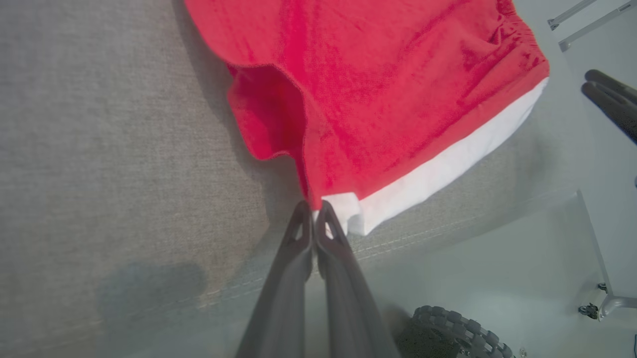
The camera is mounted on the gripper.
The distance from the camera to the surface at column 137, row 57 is 11 centimetres.
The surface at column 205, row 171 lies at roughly 12 centimetres from the camera.
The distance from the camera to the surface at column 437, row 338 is 43 centimetres.
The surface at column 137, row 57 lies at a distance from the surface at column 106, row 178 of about 6 centimetres.
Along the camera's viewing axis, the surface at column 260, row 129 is 11 centimetres out.
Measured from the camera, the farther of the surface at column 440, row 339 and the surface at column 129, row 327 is the surface at column 440, row 339.
